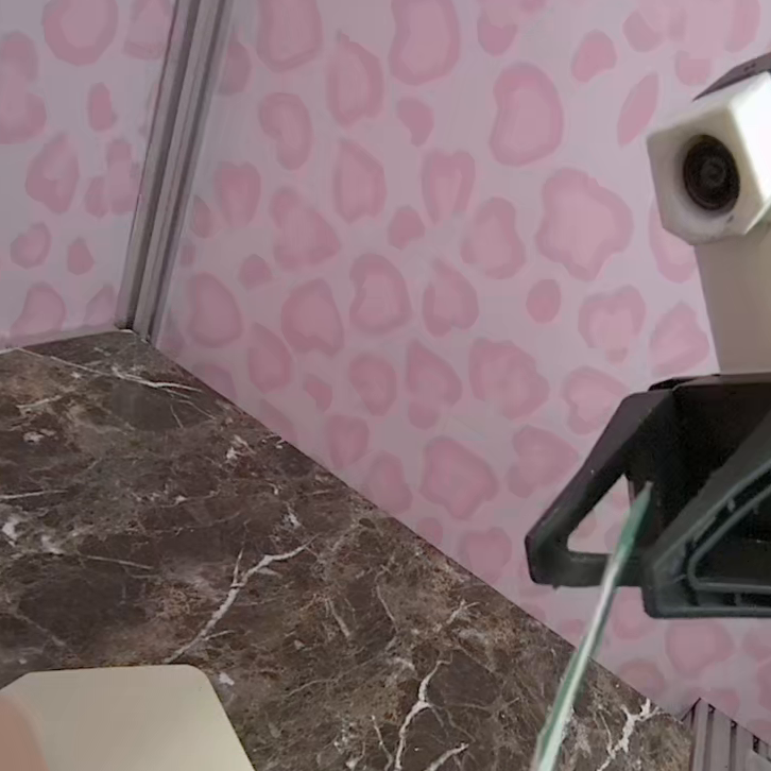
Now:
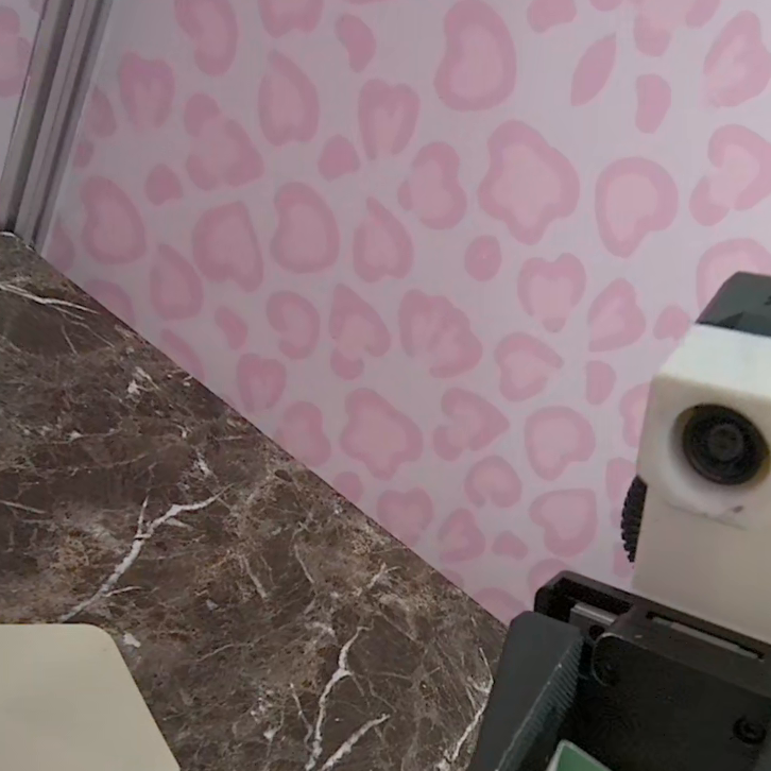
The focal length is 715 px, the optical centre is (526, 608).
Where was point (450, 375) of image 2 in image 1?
[520, 415]
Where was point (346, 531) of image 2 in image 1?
[426, 571]
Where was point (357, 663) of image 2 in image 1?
[437, 695]
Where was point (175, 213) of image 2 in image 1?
[266, 296]
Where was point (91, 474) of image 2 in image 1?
[193, 532]
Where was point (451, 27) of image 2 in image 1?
[501, 91]
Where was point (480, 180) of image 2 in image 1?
[536, 227]
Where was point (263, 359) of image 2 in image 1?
[348, 418]
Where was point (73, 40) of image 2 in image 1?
[176, 157]
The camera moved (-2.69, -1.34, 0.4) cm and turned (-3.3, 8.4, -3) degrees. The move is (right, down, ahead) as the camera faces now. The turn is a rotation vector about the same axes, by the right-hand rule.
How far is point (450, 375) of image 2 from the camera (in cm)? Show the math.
In image 1: (520, 415)
Lens distortion: small, but non-square pixels can throw off triangulation
Estimated depth ≈ 70.4 cm
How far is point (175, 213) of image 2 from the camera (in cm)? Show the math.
In image 1: (266, 296)
Lens distortion: small, but non-square pixels can throw off triangulation
Estimated depth ≈ 67.7 cm
